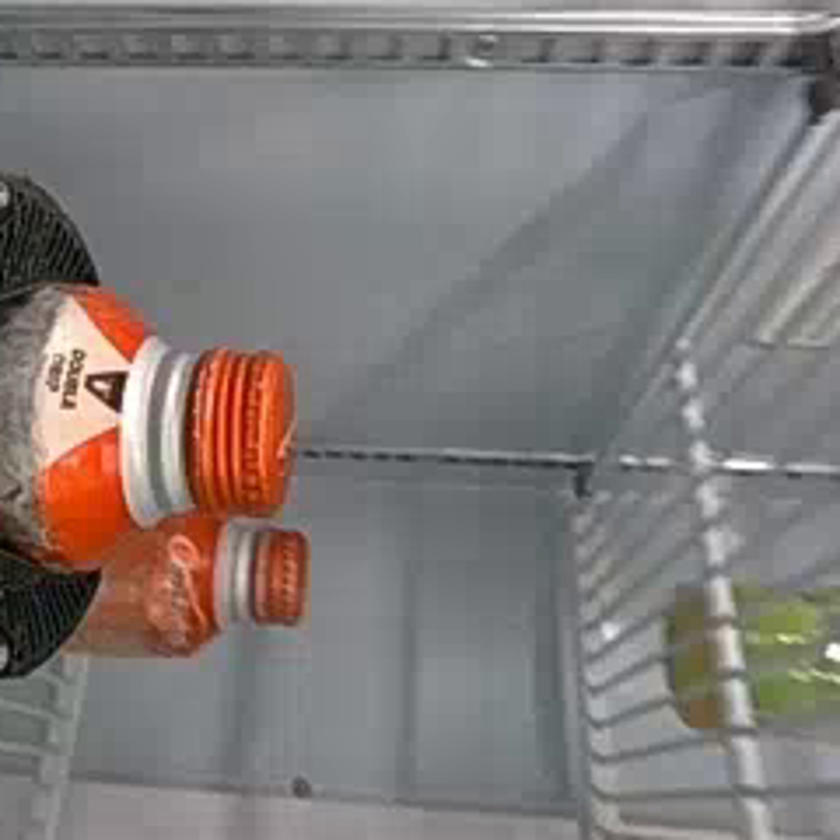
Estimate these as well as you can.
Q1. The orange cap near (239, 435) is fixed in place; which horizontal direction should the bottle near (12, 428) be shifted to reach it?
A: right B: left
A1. A

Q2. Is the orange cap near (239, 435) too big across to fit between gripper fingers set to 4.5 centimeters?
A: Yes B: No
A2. B

